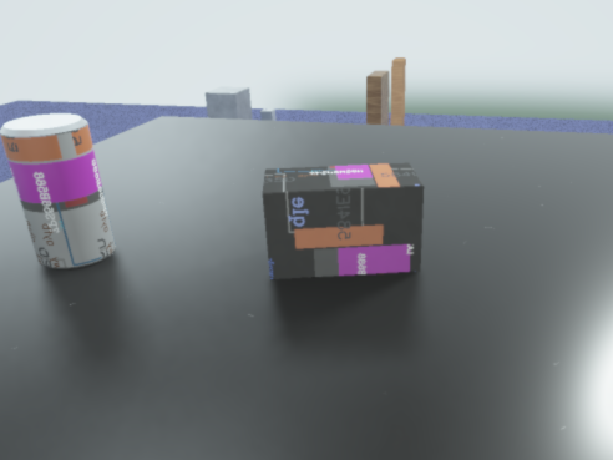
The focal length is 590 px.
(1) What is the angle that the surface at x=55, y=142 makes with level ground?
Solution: Approx. 90 degrees
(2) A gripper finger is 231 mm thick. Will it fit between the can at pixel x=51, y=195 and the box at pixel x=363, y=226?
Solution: Nope
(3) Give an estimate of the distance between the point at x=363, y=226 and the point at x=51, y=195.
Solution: Approx. 254 mm
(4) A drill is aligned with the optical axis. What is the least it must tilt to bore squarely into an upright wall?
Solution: Approx. 22 degrees
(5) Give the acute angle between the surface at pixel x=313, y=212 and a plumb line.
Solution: Approx. 0 degrees
